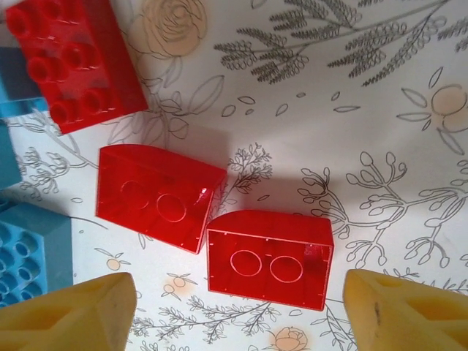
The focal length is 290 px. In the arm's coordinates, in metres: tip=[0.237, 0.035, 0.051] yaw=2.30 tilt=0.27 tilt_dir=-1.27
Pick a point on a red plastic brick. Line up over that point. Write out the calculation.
Red plastic brick: at (80, 66)
Spot straight below the gripper: (252, 248)
Error right in the picture ~ -0.061 m
Error up in the picture ~ 0.068 m
Picture right, in the arm's axes = (cos(yaw), sin(yaw)) = (cos(2.30), sin(2.30)) = (-0.666, 0.746)
Picture up, in the arm's axes = (-sin(yaw), cos(yaw)) = (-0.746, -0.666)
Move = error right * picture right + error up * picture up = -0.061 * (-0.666, 0.746) + 0.068 * (-0.746, -0.666) = (-0.010, -0.091) m
Target = tip + move = (0.237, 0.035) + (-0.010, -0.091) = (0.227, -0.056) m
Length of the move = sqrt((-0.010)**2 + (-0.091)**2) = 0.092 m
Lined up already (within 0.02 m)? 0.092 >= 0.02, so no
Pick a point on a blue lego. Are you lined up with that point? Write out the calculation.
Blue lego: at (20, 94)
Spot straight below the gripper: (252, 248)
Error right in the picture ~ -0.087 m
Error up in the picture ~ 0.059 m
Picture right, in the arm's axes = (cos(yaw), sin(yaw)) = (cos(2.30), sin(2.30)) = (-0.666, 0.746)
Picture up, in the arm's axes = (-sin(yaw), cos(yaw)) = (-0.746, -0.666)
Move = error right * picture right + error up * picture up = -0.087 * (-0.666, 0.746) + 0.059 * (-0.746, -0.666) = (0.014, -0.104) m
Target = tip + move = (0.237, 0.035) + (0.014, -0.104) = (0.251, -0.069) m
Length of the move = sqrt(0.014**2 + (-0.104)**2) = 0.105 m
Lined up (within 0.02 m)? 0.105 >= 0.02, so no
